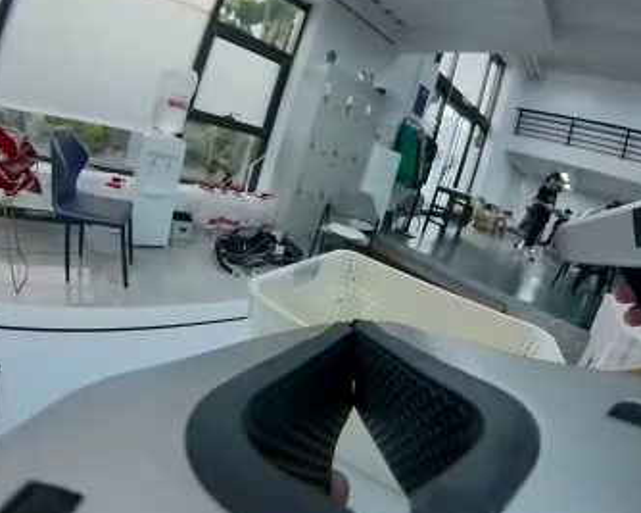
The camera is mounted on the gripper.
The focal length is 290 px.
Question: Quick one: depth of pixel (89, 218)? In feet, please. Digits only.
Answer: 4.5

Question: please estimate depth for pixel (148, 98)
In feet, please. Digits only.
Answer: 7.0

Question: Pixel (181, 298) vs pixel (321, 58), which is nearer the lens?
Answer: pixel (181, 298)

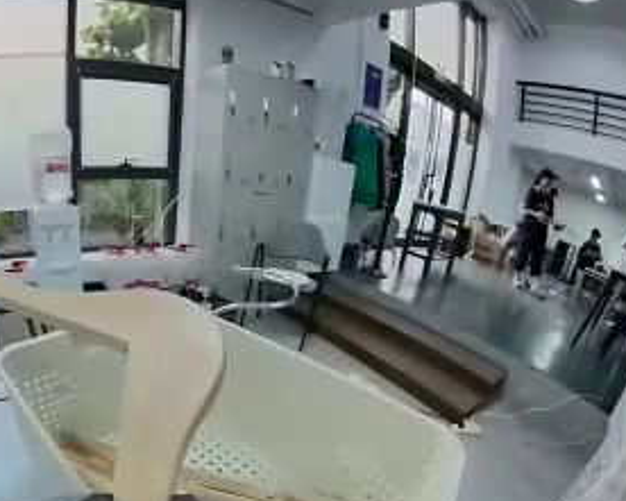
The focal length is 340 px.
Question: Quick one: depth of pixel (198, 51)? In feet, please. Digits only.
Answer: 8.5

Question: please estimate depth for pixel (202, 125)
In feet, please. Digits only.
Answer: 8.5

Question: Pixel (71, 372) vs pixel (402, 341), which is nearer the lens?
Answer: pixel (71, 372)

